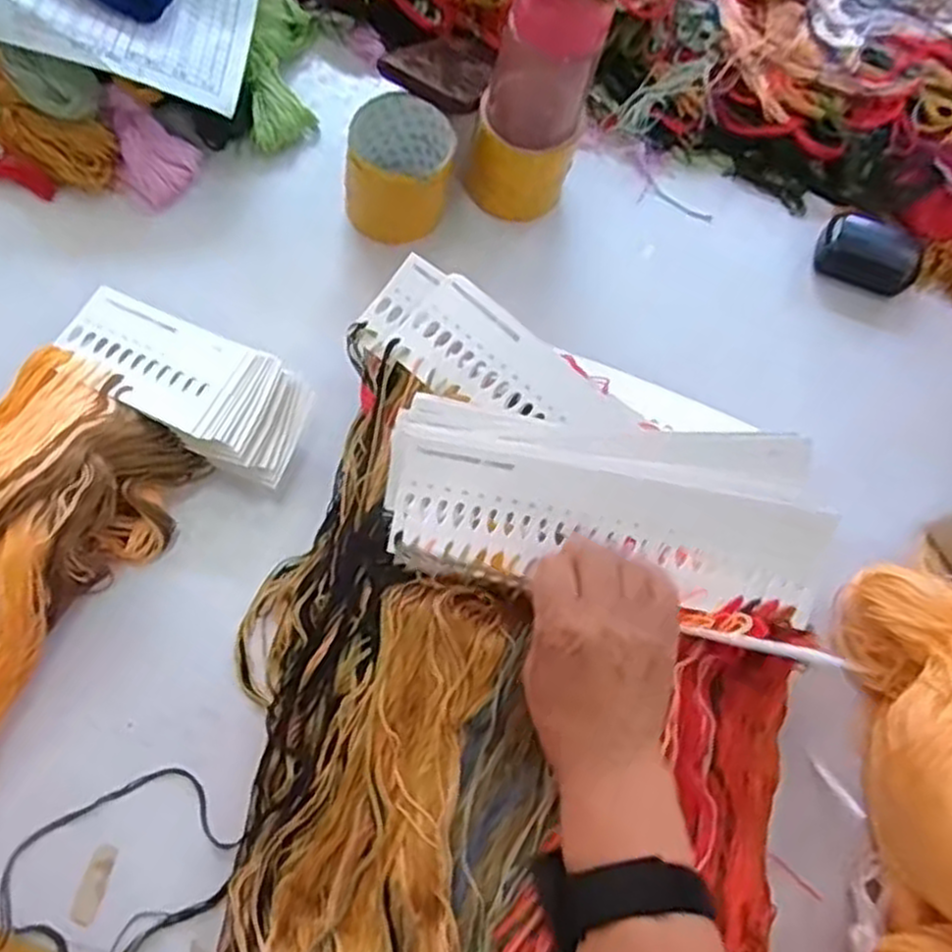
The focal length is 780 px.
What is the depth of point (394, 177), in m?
0.580
